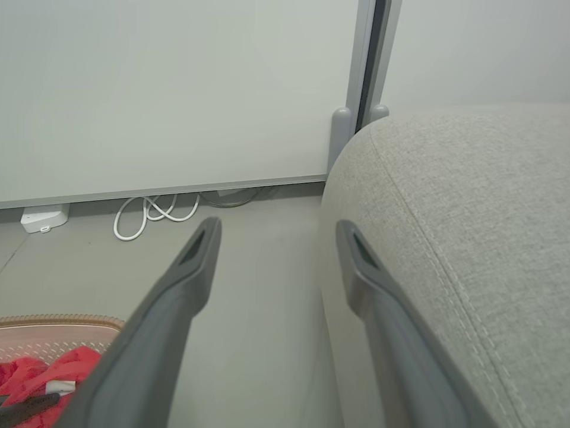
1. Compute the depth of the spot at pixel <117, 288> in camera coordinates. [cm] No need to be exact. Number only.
56
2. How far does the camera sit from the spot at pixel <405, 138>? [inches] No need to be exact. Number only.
11
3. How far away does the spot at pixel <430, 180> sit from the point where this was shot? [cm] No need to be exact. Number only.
23
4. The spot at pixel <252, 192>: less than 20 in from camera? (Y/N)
N
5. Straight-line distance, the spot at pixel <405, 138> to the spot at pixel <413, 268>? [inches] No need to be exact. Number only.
6
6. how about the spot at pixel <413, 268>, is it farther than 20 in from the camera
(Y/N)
N
